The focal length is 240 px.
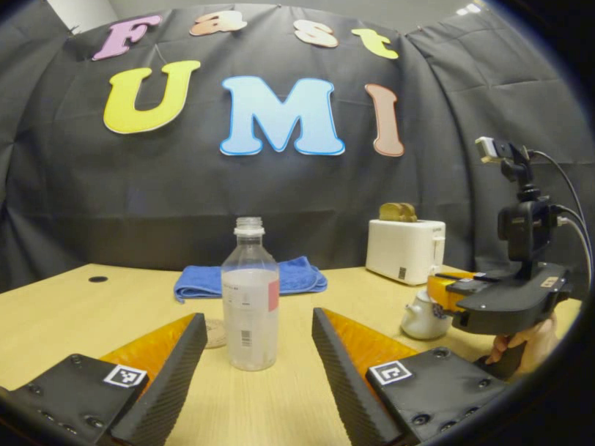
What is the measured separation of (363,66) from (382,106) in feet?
0.745

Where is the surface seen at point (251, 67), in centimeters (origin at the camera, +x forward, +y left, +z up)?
(62.6, 12.7, 60.5)

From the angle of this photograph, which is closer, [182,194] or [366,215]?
[182,194]

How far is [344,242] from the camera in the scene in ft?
2.378

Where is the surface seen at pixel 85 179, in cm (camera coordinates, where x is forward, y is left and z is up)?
(50.3, 66.6, 15.5)

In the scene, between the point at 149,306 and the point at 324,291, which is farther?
the point at 324,291

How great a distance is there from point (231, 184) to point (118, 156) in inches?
15.15

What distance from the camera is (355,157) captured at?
28.08 inches

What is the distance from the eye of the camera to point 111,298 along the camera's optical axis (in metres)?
0.358

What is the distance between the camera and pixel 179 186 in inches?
23.31

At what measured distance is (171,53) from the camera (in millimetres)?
550

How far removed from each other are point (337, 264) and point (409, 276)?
0.260m

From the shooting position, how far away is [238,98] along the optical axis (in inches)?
24.30

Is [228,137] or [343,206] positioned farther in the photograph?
[343,206]

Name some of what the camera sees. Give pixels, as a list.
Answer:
- water bottle [250,296]

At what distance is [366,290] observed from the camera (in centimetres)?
52.3

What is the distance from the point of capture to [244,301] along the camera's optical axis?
212 millimetres

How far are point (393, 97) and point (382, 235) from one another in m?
0.634
